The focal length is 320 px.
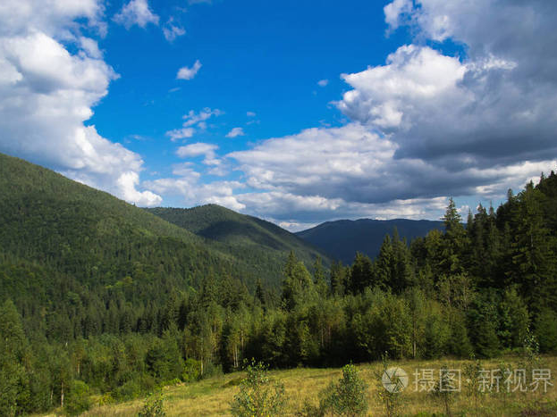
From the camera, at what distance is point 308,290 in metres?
75.4

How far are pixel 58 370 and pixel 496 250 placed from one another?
3339 inches

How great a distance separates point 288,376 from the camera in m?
44.0

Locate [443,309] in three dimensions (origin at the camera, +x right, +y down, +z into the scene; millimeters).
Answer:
(25308, 15563, 50730)

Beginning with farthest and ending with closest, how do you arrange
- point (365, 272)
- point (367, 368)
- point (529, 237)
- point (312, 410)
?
point (365, 272) > point (529, 237) > point (367, 368) > point (312, 410)

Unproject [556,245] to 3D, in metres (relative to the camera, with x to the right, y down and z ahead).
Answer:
(40.24, 5.36, 48.57)

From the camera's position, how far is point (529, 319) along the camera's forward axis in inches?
1780

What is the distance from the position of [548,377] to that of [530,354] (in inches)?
95.2

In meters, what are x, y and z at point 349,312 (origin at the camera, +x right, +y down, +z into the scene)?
(12.10, 17.96, 56.40)

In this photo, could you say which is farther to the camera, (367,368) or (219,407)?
(367,368)

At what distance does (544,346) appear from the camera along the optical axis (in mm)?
39199

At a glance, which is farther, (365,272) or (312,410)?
(365,272)

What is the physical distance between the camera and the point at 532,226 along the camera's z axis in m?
46.3

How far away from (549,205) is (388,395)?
297 feet

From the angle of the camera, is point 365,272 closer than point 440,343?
No

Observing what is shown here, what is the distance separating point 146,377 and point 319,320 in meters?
32.0

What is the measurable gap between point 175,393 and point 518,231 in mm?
53274

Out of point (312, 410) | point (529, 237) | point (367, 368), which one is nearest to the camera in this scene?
point (312, 410)

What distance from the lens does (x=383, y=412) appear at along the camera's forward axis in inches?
698

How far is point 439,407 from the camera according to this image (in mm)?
17826

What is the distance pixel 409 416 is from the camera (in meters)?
16.0

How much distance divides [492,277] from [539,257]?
1140cm

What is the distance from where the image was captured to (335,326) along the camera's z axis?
181 ft
